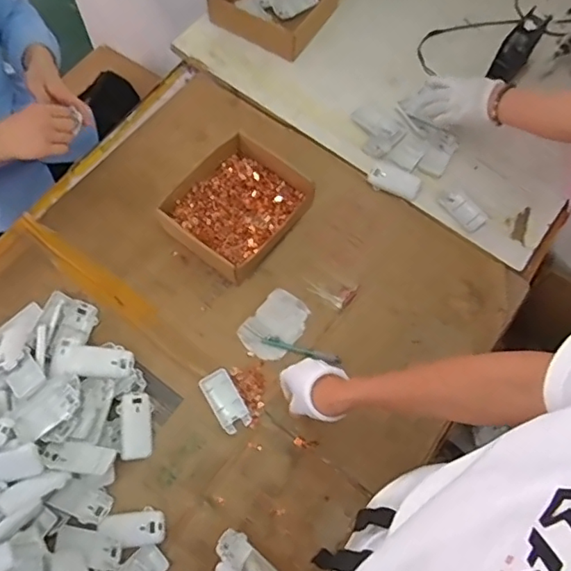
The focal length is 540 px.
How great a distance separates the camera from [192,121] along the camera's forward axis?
3.260 ft

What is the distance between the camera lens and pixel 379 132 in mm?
974

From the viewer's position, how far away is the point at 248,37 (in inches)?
40.71

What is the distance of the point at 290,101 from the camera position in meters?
1.003

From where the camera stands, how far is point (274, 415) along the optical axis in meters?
0.806

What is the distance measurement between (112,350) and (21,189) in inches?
18.24

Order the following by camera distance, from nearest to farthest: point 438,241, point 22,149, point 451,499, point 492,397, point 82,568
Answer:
point 451,499 → point 492,397 → point 82,568 → point 22,149 → point 438,241

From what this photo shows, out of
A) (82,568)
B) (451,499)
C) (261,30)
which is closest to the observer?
(451,499)

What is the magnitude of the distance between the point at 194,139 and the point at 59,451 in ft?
1.845

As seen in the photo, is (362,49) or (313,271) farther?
(362,49)

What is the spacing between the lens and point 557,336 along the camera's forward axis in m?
1.164

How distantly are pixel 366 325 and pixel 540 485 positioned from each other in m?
0.525

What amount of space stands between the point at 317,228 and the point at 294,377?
11.88 inches

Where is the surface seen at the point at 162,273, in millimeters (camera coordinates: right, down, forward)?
(-199, -20, 880)

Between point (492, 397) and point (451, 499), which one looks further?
point (492, 397)

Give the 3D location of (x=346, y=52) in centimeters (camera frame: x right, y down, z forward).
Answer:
(11.9, -45.6, 105.9)

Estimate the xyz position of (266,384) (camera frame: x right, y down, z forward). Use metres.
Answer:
(-0.029, 0.150, 0.821)

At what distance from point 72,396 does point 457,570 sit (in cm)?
56.1

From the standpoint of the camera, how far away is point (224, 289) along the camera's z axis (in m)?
0.878

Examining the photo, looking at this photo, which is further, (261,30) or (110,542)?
(261,30)

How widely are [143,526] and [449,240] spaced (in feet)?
2.113

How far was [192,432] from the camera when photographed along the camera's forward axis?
79.2 centimetres

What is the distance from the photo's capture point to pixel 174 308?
85.4cm
